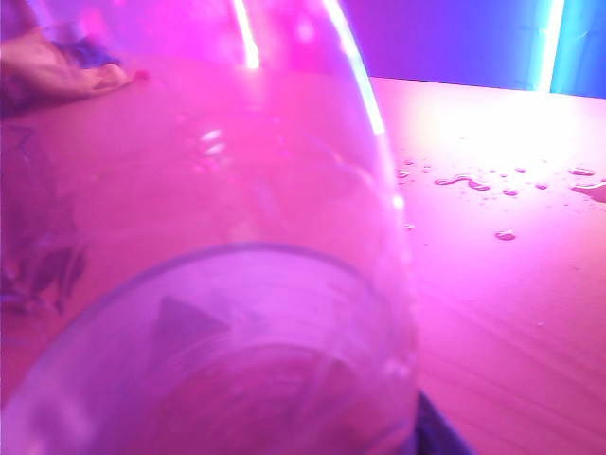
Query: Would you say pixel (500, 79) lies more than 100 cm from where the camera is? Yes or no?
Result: yes
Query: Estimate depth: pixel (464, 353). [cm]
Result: 21.9 cm
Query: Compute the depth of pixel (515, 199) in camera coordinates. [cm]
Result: 32.8 cm
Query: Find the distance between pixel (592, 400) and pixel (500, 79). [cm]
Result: 178.6 cm
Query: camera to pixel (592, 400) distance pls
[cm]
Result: 19.0 cm
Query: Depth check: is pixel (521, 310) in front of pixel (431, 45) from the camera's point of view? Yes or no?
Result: yes
